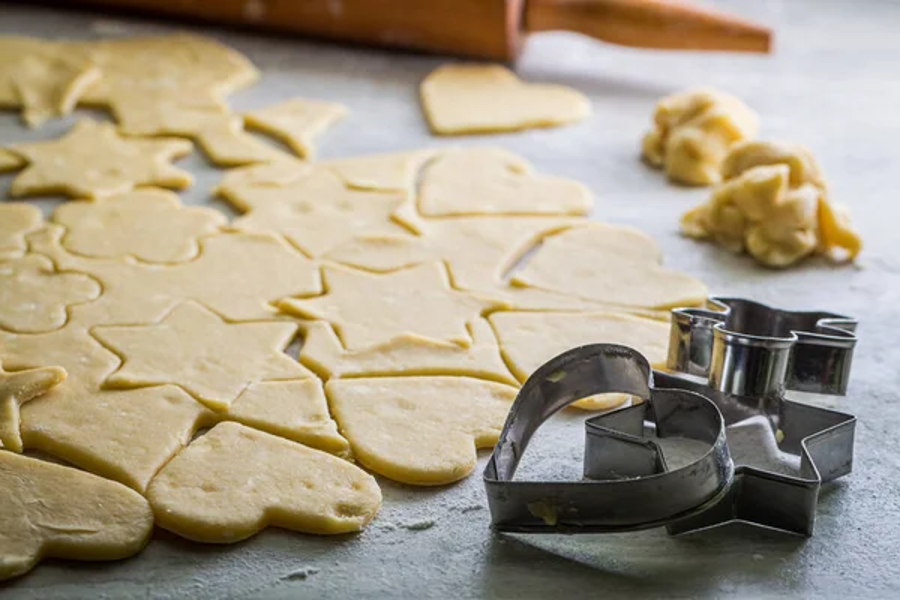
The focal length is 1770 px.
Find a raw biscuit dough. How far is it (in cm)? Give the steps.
Location: (258, 489)
Edges: (150, 486), (378, 492)
Size in the image = √((378 - 150)² + (492 - 486)²) = 228 px
Real size ≈ 5.9 cm
Depth = focal length × real size / size in the image = 1770 × 5.9 / 228 = 45.8 cm
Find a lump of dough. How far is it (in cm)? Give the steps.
Location: (773, 207)
Edges: (713, 192), (858, 237)
Size in the image = √((858 - 713)² + (237 - 192)²) = 152 px
Real size ≈ 5.2 cm
Depth = focal length × real size / size in the image = 1770 × 5.2 / 152 = 60.6 cm
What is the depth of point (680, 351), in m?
0.497
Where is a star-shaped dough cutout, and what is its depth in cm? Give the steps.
Location: (201, 354)
Edges: (93, 335), (312, 375)
Size in the image = √((312 - 93)² + (375 - 335)²) = 223 px
Real size ≈ 6.5 cm
Depth = focal length × real size / size in the image = 1770 × 6.5 / 223 = 51.6 cm
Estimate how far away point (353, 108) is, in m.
0.754
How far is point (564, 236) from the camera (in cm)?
60.4
